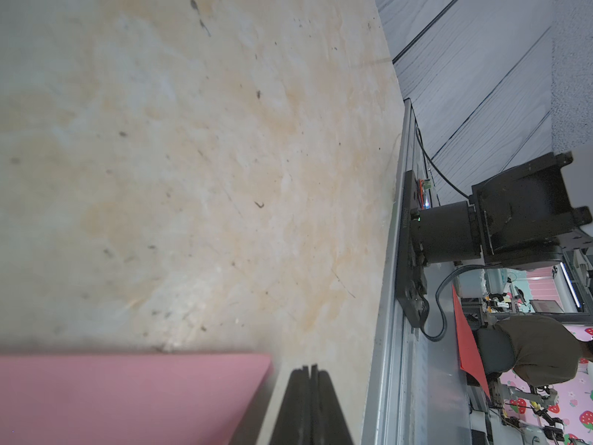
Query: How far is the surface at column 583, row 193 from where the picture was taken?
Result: That's 7.4 in.
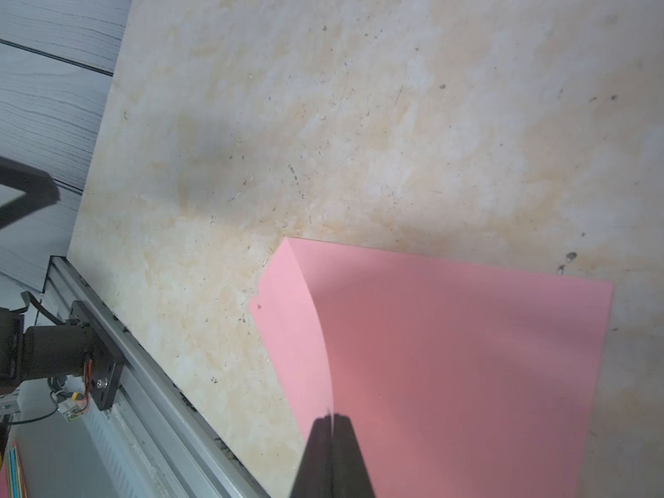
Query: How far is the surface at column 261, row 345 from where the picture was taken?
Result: That's 8.8 in.
